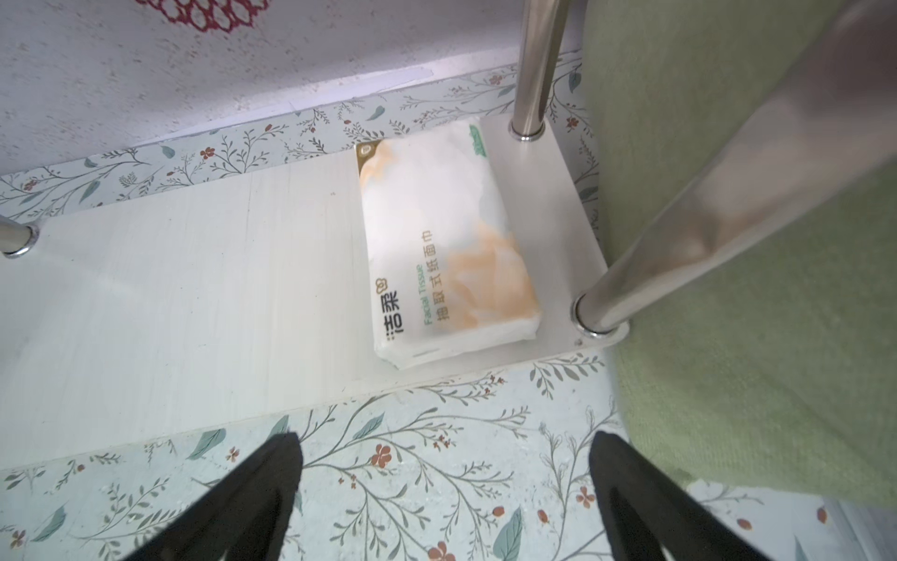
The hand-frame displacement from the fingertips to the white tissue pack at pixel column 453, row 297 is 0.1 inches to the right, 0.3 inches up and 3.0 inches forward.
